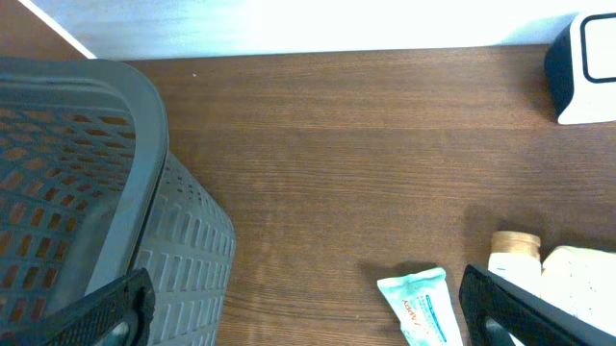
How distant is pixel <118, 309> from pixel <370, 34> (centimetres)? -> Approx. 52 cm
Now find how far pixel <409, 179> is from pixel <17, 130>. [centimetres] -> Approx. 45 cm
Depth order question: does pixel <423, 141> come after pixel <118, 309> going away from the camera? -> Yes
